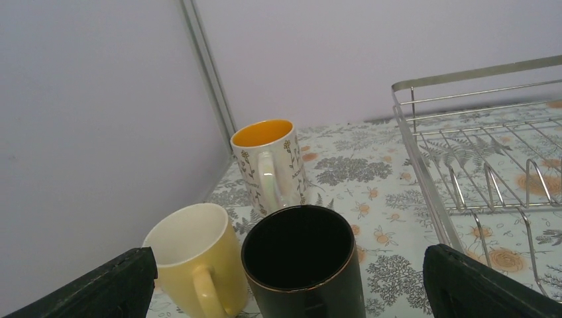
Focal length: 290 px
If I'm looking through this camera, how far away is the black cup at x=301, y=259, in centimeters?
25.1 cm
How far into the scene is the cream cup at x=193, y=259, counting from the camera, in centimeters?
22.7 cm
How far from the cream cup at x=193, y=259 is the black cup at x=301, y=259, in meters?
0.092 m
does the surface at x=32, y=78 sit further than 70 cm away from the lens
no
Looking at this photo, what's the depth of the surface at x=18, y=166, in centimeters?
28.3 cm
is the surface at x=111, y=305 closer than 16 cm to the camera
yes
